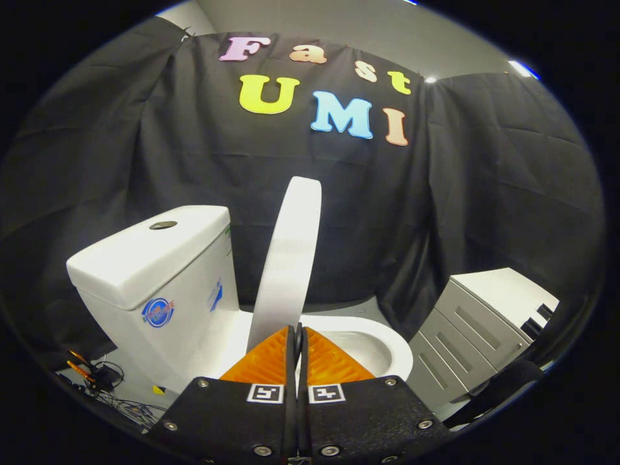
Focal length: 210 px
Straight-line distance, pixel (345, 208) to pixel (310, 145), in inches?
That's roughly 16.5 inches.
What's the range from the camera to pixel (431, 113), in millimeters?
Around 1064 millimeters.
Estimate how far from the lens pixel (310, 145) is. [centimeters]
98.8 centimeters from the camera.
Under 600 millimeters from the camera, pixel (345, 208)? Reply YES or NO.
NO
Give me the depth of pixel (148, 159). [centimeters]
It's about 74.5 centimeters away.
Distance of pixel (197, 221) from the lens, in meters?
About 0.303 meters from the camera.
